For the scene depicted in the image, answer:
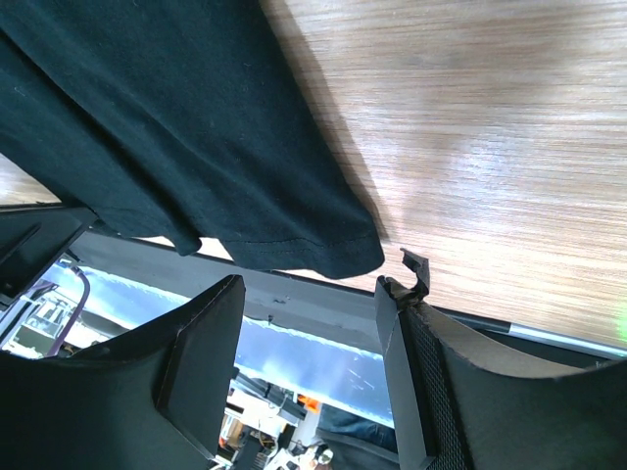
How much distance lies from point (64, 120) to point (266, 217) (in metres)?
0.108

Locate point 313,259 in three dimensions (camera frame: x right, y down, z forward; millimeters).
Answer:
(0, 13, 192)

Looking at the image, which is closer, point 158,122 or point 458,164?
point 458,164

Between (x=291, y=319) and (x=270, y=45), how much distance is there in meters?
0.254

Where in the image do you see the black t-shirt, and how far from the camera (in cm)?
(176, 117), 14.8 cm

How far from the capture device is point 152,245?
0.316m

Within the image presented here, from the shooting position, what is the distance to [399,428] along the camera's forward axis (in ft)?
0.364

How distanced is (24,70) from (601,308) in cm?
26.5

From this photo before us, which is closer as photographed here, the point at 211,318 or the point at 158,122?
the point at 211,318

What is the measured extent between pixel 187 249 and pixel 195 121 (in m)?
0.115

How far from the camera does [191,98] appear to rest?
5.45 inches

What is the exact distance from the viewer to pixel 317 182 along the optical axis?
0.493 ft

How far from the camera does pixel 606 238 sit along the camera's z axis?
0.417ft

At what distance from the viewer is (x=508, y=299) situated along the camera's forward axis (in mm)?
184

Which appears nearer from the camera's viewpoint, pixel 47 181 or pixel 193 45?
pixel 193 45

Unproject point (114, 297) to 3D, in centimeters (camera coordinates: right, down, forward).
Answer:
(-31.2, 9.7, 59.3)

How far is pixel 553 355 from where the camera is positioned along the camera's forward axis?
0.202 metres

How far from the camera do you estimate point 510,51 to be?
0.292 ft
